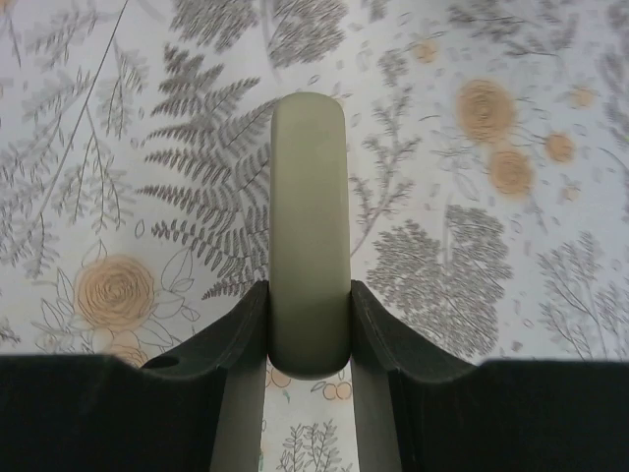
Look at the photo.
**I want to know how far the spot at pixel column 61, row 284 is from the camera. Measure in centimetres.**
19.8

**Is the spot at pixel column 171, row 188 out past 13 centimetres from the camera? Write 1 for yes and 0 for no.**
1

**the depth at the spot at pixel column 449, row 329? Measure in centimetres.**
22.7

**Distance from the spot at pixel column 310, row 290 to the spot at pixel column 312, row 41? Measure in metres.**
0.163

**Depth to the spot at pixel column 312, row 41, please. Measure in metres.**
0.223

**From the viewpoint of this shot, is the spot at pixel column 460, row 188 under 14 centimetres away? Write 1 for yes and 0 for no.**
0

